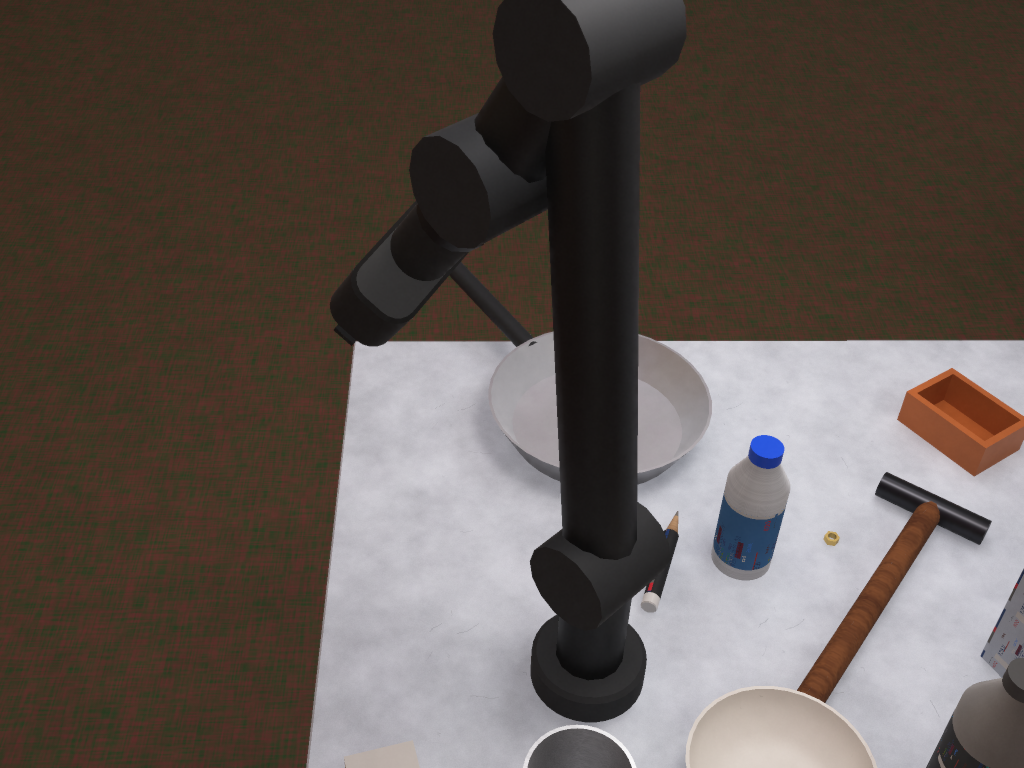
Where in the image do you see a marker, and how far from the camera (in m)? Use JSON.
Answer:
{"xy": [659, 583], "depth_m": 1.054}

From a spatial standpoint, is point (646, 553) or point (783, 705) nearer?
point (646, 553)

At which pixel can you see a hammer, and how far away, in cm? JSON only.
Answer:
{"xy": [889, 575], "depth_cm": 105.6}

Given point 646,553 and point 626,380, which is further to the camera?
point 646,553

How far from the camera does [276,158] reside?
2.92m

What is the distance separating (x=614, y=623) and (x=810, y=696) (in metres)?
0.18

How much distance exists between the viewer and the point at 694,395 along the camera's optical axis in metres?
1.24

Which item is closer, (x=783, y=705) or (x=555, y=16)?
(x=555, y=16)

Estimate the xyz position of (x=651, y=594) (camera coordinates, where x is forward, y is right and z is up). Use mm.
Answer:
(1043, 129, -195)

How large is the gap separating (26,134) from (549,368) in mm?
2239

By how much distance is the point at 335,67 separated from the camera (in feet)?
10.92

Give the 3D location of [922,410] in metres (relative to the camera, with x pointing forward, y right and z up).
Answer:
(1.222, 0.446, -0.029)

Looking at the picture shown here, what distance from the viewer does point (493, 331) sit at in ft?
7.85

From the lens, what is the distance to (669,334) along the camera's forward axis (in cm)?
240.0

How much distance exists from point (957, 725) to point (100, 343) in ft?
6.34

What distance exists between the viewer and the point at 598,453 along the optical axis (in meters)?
0.79

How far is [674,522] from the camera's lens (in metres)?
1.12

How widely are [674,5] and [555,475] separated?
609 millimetres

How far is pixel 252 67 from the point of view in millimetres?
3314
